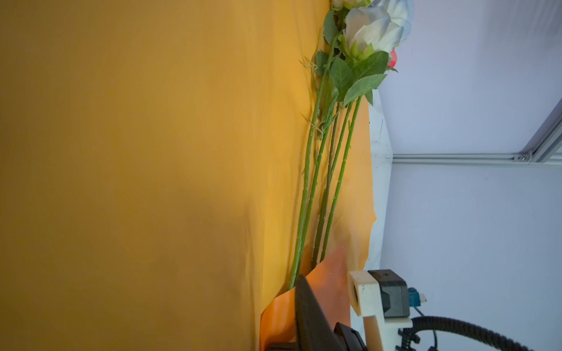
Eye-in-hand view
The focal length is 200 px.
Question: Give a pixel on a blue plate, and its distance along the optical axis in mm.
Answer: Not in frame.

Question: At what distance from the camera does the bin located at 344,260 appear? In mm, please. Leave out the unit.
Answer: Can't see any bin.

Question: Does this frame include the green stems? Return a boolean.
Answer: True

